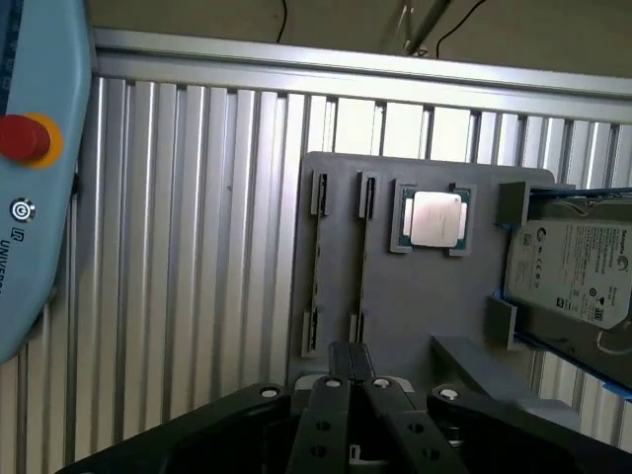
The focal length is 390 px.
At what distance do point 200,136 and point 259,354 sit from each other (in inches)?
7.32

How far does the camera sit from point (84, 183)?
0.311m

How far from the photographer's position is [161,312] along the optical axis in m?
0.321

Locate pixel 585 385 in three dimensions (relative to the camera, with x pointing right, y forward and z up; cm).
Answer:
(24.0, 34.2, -12.8)

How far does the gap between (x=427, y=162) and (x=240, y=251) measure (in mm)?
168

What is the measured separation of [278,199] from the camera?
0.322 meters

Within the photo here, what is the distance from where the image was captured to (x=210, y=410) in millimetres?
93

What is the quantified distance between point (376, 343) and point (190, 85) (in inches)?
10.17

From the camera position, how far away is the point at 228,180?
1.056 feet

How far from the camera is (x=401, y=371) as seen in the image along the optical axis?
12.78 inches

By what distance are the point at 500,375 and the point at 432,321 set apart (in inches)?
3.40

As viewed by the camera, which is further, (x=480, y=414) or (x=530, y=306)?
(x=530, y=306)

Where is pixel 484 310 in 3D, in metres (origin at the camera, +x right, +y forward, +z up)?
(0.142, 0.324, -0.058)

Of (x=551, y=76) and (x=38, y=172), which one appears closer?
(x=38, y=172)

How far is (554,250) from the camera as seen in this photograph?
258mm

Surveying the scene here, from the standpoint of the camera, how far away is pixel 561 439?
3.17 inches

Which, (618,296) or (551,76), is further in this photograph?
(551,76)

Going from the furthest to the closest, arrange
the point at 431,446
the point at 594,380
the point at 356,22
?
the point at 356,22
the point at 594,380
the point at 431,446

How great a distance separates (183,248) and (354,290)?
144 mm

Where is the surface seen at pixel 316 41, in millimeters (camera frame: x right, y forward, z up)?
(4, 1127, 582)

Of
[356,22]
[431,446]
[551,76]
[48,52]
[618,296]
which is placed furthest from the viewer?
[356,22]

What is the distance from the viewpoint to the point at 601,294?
0.218 m

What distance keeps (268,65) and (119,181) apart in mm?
152
